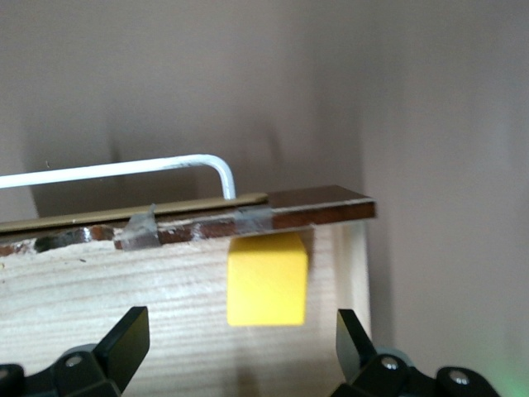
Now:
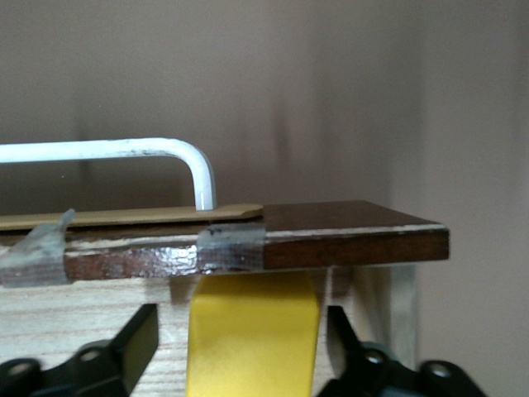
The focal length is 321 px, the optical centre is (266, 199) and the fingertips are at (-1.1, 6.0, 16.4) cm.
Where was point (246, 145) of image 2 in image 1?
[246, 145]
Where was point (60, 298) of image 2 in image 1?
[128, 267]
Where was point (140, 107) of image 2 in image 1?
[159, 120]
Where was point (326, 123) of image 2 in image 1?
[311, 122]
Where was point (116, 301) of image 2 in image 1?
[168, 266]
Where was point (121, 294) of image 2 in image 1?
[171, 261]
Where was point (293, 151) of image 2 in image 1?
[284, 147]
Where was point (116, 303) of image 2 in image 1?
[167, 268]
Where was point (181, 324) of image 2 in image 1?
[214, 280]
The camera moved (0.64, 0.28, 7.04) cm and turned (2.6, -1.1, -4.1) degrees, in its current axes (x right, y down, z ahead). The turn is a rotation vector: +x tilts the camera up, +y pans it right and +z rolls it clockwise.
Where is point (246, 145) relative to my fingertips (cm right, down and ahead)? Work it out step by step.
Same point in image 1: (246, 145)
Lens distortion: small
Corrected for the turn = (246, 145) rotated by (-2.6, 1.1, 4.1) degrees = (256, 159)
Parallax in y = 159 - 145 = 14 px
Pixels from centre = 159 - 199 = -40 px
Depth = (focal length · move down - pixels from centre · move ahead) / parallax = (321 · 0.28 - (-40) · 7.04) / 14 = (89.88 - (-281.6)) / 14 = 371.48 / 14 = 26.5 cm
Right of the camera = (x - centre x) · depth / focal length = (246 - 266) · 26.5 / 321 = -1.7 cm
Down from the camera = (y - centre y) · depth / focal length = (145 - 199) · 26.5 / 321 = -4.5 cm
Offset = (right, down, depth) - fingertips = (-1.7, -4.5, 26.5) - (-1.1, 6.0, 16.4) = (-0.6, -10.5, 10.1) cm
Between the fingers? no
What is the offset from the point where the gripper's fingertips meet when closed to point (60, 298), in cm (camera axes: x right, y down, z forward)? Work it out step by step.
Same point in image 1: (128, 267)
Lens distortion: small
Corrected for the turn = (128, 267) rotated by (-2.6, 1.1, 4.1) degrees = (129, 272)
Parallax in x = 129 - 60 = 69 px
Pixels from centre = 129 - 266 = -137 px
Depth = (focal length · move right - pixels from centre · move ahead) / parallax = (321 · 0.64 - (-137) · 7.04) / 69 = (205.44 - (-964.48)) / 69 = 1169.92 / 69 = 17.0 cm
Right of the camera = (x - centre x) · depth / focal length = (60 - 266) · 17.0 / 321 = -10.9 cm
Down from the camera = (y - centre y) · depth / focal length = (298 - 199) · 17.0 / 321 = 5.2 cm
Offset = (right, down, depth) - fingertips = (-10.9, 5.2, 17.0) - (-1.1, 6.0, 16.4) = (-9.8, -0.8, 0.6) cm
Between the fingers? no
